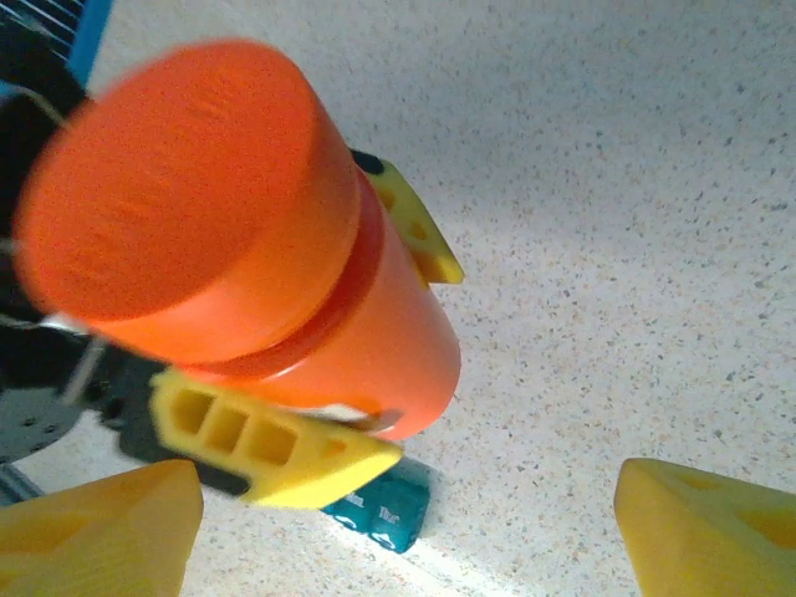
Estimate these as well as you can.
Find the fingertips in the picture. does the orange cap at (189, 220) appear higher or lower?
Higher

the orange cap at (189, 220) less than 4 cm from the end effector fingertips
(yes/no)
No

